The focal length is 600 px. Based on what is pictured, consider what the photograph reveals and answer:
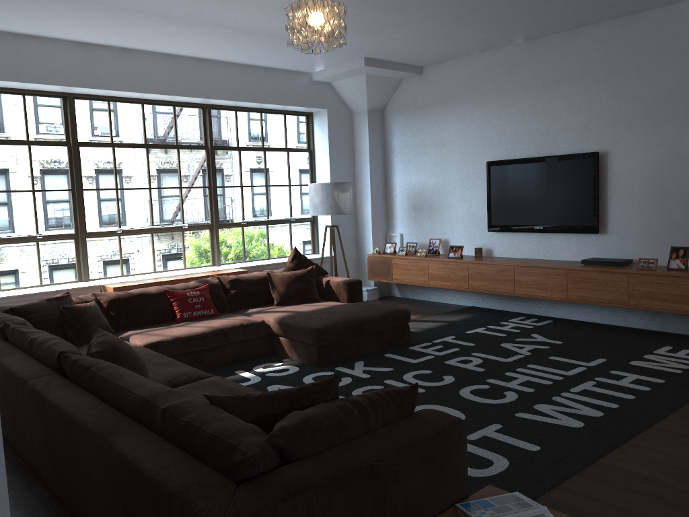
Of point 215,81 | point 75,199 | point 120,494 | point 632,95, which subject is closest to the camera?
point 120,494

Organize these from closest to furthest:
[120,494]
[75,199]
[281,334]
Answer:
[120,494] → [281,334] → [75,199]

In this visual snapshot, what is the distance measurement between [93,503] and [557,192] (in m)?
5.34

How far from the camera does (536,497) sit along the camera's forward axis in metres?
2.69

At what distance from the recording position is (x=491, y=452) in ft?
10.4

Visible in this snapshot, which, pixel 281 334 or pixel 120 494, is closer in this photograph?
pixel 120 494

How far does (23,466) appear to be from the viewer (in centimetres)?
325

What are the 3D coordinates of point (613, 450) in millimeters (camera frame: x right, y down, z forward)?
(1422, 1014, 3148)

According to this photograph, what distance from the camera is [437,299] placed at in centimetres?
773

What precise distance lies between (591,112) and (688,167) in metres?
1.09

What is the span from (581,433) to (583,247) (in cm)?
324

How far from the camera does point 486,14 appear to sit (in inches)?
214

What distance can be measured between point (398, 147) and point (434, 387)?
442 cm

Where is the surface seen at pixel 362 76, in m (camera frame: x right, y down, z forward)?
(0.22, -2.27, 7.43)

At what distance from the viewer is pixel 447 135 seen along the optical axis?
24.1 feet

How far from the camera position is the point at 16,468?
10.6 feet

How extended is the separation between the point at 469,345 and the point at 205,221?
11.5ft

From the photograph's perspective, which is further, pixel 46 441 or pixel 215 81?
pixel 215 81

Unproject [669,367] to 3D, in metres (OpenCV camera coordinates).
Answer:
(2.47, 0.82, 4.53)

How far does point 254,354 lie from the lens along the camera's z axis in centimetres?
527

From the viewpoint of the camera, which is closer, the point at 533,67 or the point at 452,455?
the point at 452,455

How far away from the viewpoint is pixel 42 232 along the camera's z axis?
595 centimetres

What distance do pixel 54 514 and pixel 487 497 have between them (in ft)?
6.41
